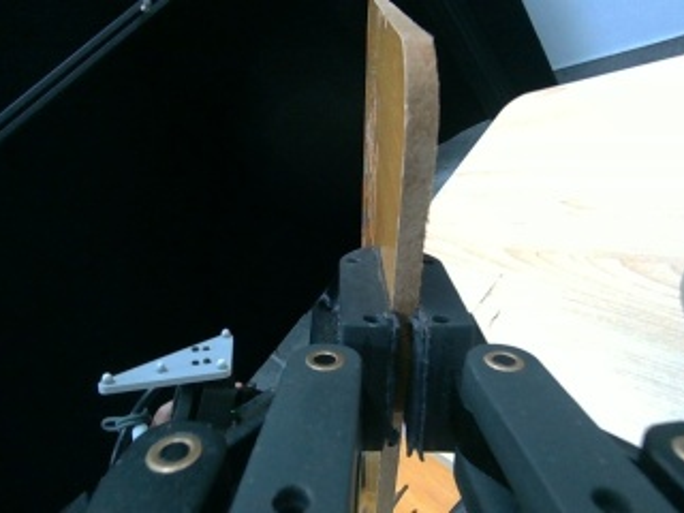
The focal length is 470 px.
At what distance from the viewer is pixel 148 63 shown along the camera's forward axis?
1.089 m

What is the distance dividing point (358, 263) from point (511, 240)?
0.303m

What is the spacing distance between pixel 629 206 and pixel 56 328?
1.101m

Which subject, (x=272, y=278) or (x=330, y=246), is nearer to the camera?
(x=272, y=278)

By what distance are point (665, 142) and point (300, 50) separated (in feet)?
3.722

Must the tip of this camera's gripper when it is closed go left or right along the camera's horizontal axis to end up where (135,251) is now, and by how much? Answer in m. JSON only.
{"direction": "left", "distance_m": 0.498}

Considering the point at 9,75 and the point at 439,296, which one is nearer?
the point at 439,296

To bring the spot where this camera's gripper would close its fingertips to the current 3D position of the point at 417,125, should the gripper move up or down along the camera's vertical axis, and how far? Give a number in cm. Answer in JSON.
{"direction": "up", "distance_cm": 2.5}

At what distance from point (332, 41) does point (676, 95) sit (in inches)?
44.82

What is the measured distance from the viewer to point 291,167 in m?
1.317

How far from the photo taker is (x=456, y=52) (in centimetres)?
141.0

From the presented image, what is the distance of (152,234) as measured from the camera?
112.2cm

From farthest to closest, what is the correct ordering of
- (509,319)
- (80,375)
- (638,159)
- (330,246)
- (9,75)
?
(330,246) → (80,375) → (9,75) → (638,159) → (509,319)

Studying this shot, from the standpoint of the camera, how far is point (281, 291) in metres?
1.349

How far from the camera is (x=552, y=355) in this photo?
0.281 metres

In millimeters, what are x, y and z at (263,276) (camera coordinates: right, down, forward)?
(-218, 57, 1310)

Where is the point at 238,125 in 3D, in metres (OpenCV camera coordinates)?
(-0.271, -0.345, 1.221)

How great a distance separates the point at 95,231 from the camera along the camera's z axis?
3.442 feet

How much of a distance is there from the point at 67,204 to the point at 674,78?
1.080 m

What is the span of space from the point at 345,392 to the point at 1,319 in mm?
1145

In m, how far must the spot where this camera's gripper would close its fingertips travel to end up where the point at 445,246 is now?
0.334

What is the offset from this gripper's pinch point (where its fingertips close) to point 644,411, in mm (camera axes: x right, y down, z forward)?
(140, 70, 114)

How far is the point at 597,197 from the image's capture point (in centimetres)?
35.0

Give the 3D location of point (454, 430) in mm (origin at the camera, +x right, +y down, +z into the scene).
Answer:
(19, 29, 78)

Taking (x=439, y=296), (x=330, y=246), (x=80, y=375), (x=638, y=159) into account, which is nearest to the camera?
(x=439, y=296)

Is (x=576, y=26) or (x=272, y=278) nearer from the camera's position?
(x=272, y=278)

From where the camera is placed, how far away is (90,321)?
1060 millimetres
